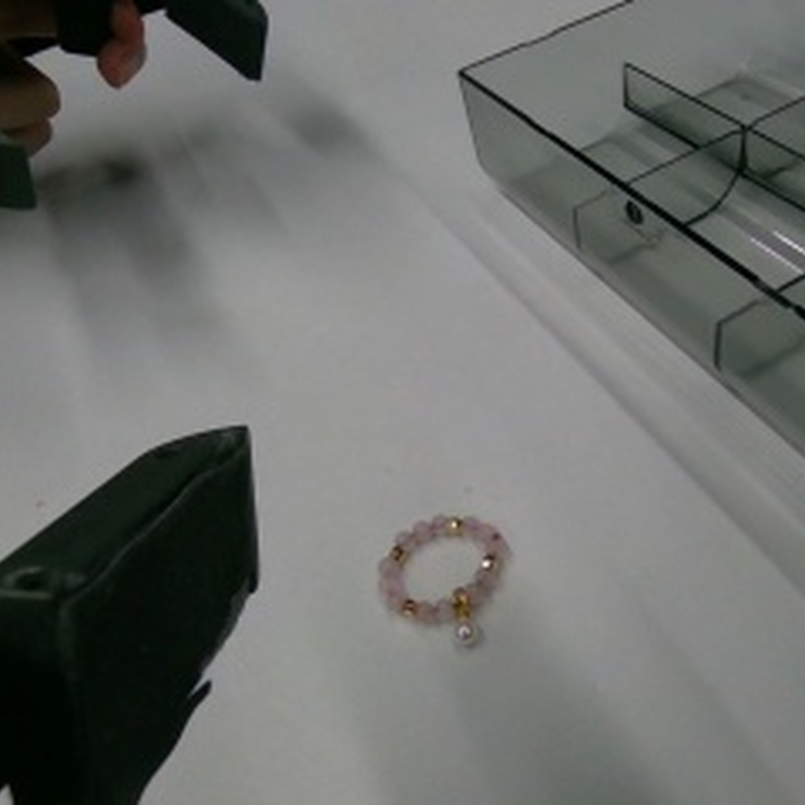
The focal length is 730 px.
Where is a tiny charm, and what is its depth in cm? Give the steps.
Position in the image: (457, 608)
Edges: (421, 620), (475, 516)
Span in pixels = √((475 - 421)² + (620 - 516)²) = 117 px
Physical span ≈ 2.7 cm
Depth = focal length × physical span / span in pixels = 730 × 2.7 / 117 = 16.8 cm
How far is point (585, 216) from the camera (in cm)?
20.0
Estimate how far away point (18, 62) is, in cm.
24.6
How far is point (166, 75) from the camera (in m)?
0.378
